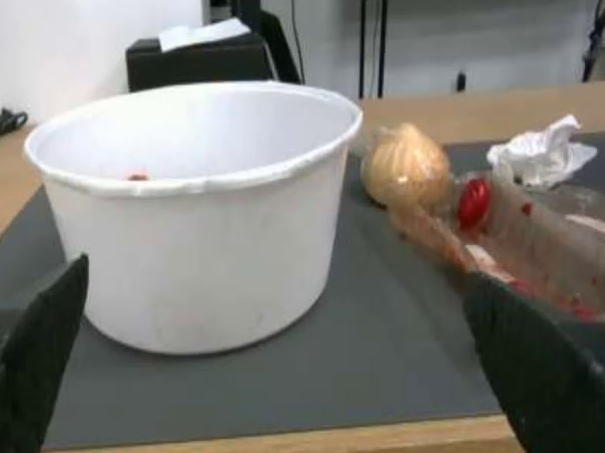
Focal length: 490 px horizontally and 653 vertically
the tan ball width estimate:
8 cm
nearest pick (the white tissue near x=542, y=158, the white bowl):
the white bowl
